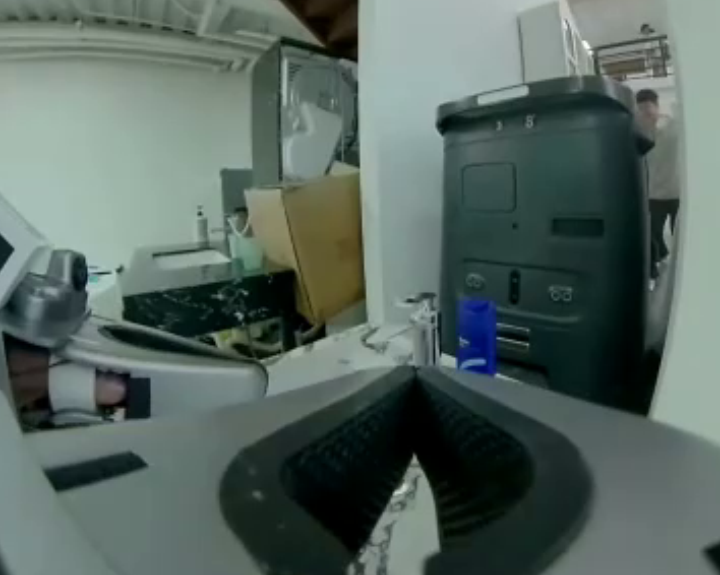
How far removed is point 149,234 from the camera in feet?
9.436

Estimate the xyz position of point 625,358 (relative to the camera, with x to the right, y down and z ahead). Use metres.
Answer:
(0.616, 0.206, 0.582)

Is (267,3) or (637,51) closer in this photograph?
(267,3)

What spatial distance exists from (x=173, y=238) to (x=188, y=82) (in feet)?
5.442

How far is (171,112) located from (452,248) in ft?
10.955

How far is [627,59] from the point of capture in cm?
309.8

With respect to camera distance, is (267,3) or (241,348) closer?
(241,348)

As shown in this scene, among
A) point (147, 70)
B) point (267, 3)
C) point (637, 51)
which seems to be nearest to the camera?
point (267, 3)

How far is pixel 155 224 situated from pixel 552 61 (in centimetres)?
363.3

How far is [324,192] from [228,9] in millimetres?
2385

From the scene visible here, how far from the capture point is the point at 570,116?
1.611ft

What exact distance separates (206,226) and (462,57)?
5.291ft

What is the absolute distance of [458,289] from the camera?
0.849 m

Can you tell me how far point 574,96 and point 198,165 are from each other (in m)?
3.467

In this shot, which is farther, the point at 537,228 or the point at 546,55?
the point at 546,55

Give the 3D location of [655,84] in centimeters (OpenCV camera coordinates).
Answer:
(475.0, -309.0, 280.9)

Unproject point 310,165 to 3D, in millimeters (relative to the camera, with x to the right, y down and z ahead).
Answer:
(-300, -680, 1661)

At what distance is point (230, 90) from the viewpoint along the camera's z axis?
2964 mm

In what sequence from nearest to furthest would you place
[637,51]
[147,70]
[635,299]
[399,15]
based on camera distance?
[635,299]
[399,15]
[147,70]
[637,51]

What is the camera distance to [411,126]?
36.32 inches

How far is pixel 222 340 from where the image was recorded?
4.980ft

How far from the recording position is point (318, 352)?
0.599 meters

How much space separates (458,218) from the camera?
0.793 meters
